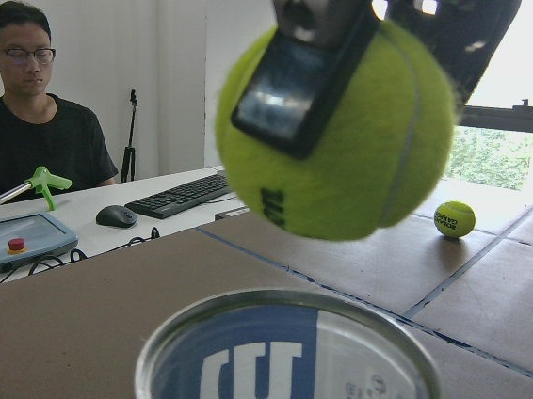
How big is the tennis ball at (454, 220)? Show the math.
Actual span ≈ 6.4 cm
Edge pixels: (454, 201), (454, 237)
Span in pixels = 237 − 201 = 36 px
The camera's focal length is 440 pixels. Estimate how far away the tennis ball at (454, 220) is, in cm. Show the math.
Depth = focal length × actual span / span in pixels = 440 × 6.4 / 36 = 78.2 cm
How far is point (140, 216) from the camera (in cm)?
110.3
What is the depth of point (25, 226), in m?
0.973
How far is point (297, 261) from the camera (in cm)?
67.6
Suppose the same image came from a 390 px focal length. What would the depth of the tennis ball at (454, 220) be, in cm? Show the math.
Depth = focal length × actual span / span in pixels = 390 × 6.4 / 36 = 69.3 cm
